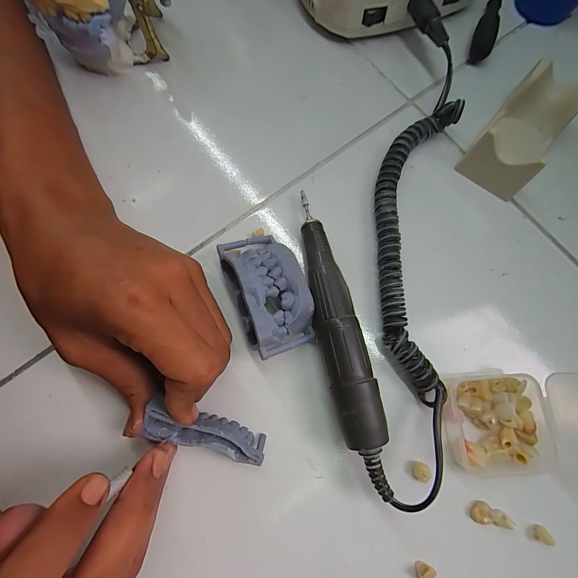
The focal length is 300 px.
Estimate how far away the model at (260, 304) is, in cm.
19.6
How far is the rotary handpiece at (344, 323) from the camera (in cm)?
19.3
